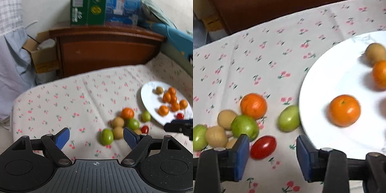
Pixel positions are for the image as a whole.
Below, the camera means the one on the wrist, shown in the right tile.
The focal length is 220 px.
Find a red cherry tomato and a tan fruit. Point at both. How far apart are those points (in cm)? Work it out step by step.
Red cherry tomato: pixel (263, 147), depth ≈ 22.3 cm
Tan fruit: pixel (376, 53), depth ≈ 23.7 cm
Offset across the image ≈ 16.9 cm
Depth offset = 23.7 - 22.3 = 1.4 cm
Straight-line distance = sqrt(offset across the image^2 + depth offset^2) = sqrt(16.9^2 + 1.4^2) = 17.0 cm
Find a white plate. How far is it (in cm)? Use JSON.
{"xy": [320, 78], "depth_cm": 26.3}
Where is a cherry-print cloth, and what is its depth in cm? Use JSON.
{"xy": [221, 78], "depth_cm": 35.4}
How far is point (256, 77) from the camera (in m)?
0.325
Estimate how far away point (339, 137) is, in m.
0.205
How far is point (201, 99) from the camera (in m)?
0.338
